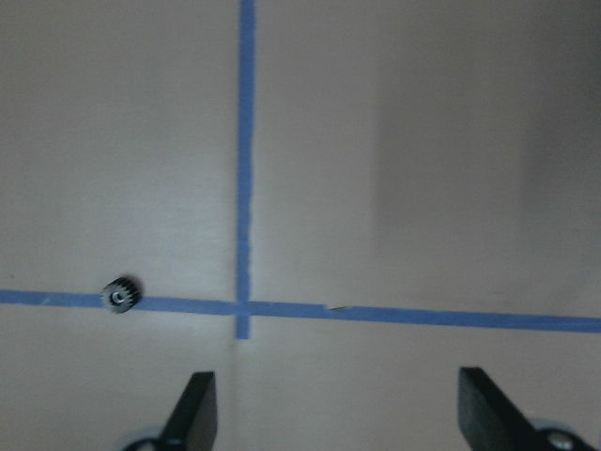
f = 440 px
distance camera to the spot at pixel (587,322): 27 cm
viewer distance to the spot at pixel (370,335): 29 cm
the spot at pixel (312,194) z-depth: 27 cm
